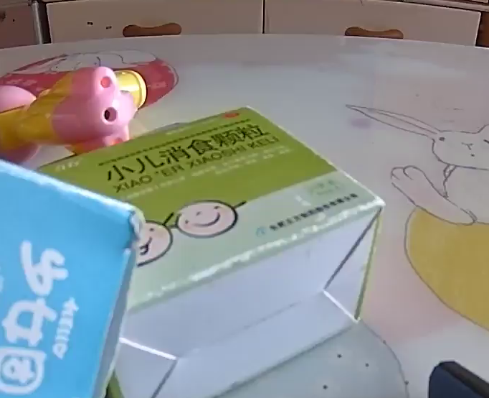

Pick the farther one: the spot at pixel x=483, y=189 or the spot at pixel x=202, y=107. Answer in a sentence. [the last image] The farther one is the spot at pixel x=202, y=107.
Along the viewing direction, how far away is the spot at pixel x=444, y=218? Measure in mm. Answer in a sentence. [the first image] Its depth is about 213 mm.
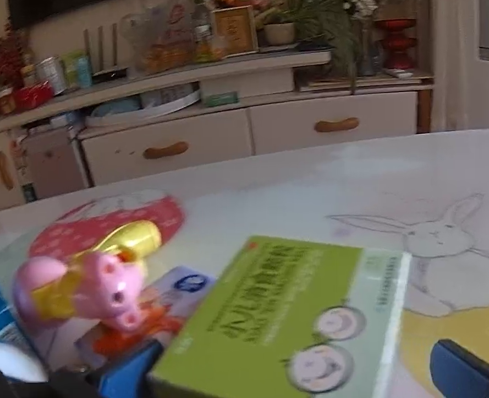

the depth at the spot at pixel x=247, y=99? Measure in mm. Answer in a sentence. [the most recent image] It's about 1198 mm away.
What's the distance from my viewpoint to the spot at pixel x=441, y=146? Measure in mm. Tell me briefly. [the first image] 266 mm.
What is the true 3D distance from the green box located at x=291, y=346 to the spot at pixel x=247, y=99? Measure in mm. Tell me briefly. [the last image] Just about 1146 mm.
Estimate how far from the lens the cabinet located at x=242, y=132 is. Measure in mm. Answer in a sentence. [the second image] That's 1208 mm.
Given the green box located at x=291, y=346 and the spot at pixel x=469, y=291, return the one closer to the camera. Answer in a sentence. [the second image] The green box located at x=291, y=346 is in front.
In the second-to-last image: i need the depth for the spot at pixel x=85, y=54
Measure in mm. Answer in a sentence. Its depth is about 389 mm.
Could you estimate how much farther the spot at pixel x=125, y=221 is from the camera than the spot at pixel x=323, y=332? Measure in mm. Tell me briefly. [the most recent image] 224 mm more distance.
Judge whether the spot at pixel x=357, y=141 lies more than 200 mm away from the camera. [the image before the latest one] yep
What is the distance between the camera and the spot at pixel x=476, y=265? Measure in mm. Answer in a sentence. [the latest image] It's about 203 mm away.
